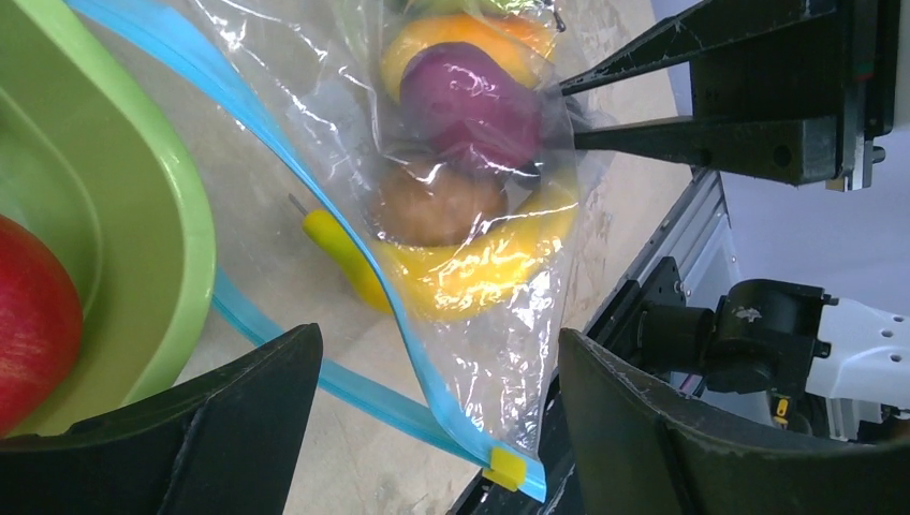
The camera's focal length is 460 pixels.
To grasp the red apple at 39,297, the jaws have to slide left.
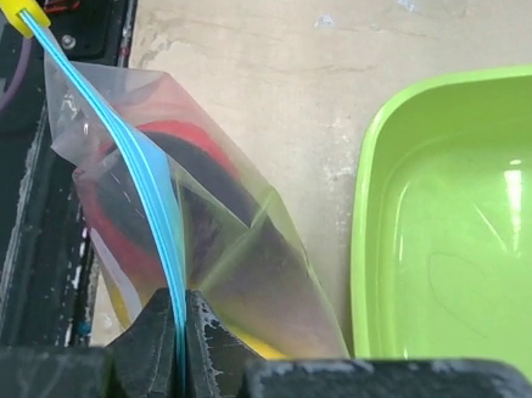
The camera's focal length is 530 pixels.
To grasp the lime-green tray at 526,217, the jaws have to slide right.
